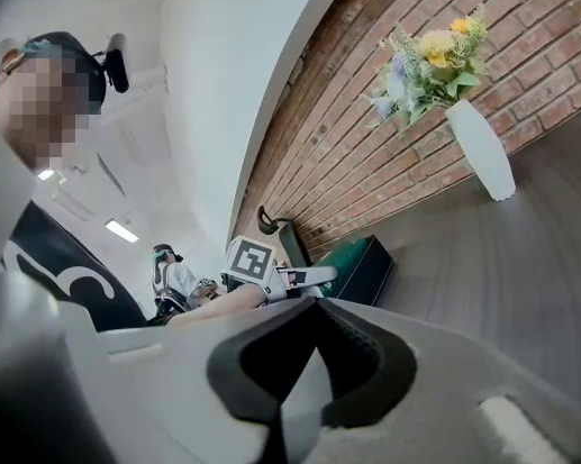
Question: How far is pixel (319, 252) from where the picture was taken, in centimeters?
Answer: Approximately 115.3 centimeters.

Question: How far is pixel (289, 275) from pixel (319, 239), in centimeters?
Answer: Approximately 81.0 centimeters.

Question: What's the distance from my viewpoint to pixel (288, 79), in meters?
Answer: 0.496 meters or so.

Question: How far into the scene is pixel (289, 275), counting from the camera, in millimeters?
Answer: Around 275 millimeters.

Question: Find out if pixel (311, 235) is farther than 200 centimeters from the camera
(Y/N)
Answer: N

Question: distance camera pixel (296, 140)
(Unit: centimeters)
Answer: Approximately 71.6 centimeters.

